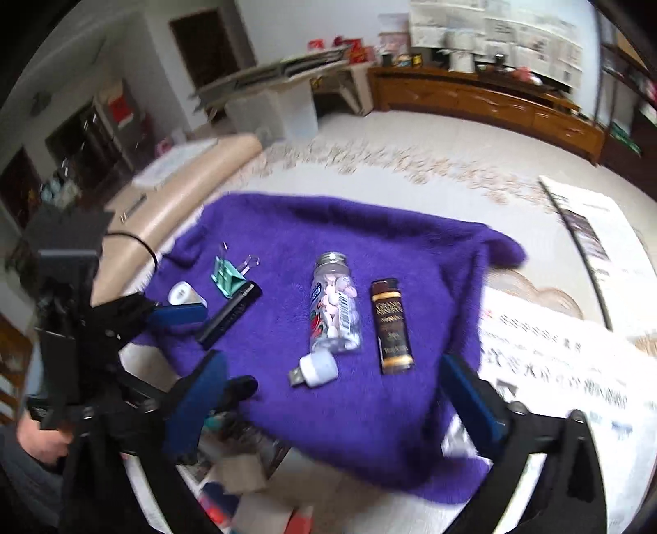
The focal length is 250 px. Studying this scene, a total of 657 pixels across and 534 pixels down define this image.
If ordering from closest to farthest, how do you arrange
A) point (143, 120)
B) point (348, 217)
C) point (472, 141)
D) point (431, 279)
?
1. point (431, 279)
2. point (348, 217)
3. point (472, 141)
4. point (143, 120)

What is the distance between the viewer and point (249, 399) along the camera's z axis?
0.580 feet

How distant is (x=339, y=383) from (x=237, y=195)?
270mm

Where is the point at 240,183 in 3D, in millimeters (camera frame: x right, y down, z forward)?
(-170, -177, 415)

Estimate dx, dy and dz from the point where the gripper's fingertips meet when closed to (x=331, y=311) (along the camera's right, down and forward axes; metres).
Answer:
(-0.003, -0.016, 0.042)

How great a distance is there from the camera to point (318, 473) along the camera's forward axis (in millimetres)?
140

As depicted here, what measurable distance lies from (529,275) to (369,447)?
211 millimetres

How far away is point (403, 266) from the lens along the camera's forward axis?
226mm

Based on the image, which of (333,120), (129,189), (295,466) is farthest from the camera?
(333,120)

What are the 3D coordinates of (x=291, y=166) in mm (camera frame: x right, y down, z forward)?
(-74, -200, 407)

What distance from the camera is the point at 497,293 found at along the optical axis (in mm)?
193

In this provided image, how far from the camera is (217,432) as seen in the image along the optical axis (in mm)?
168

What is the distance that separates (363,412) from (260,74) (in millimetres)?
1407

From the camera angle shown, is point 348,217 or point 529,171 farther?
point 529,171

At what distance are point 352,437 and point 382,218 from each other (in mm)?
191

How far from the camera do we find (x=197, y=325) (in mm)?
231

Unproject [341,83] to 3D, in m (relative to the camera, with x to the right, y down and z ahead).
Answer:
(0.060, -1.534, 1.526)

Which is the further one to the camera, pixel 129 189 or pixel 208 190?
pixel 129 189

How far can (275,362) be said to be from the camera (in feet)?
0.64

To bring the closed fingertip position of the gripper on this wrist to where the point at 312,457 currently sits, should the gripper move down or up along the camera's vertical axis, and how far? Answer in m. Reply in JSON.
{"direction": "down", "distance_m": 0.088}

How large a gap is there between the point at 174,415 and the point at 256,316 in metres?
0.17

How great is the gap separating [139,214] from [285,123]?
120.0cm

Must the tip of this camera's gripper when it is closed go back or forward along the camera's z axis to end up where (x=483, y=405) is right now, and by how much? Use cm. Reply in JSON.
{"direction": "back", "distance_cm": 6.1}

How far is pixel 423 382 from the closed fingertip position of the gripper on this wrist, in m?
0.08

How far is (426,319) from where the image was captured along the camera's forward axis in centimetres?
19.1

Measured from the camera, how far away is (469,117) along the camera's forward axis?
4.372 ft

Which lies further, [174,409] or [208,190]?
[208,190]
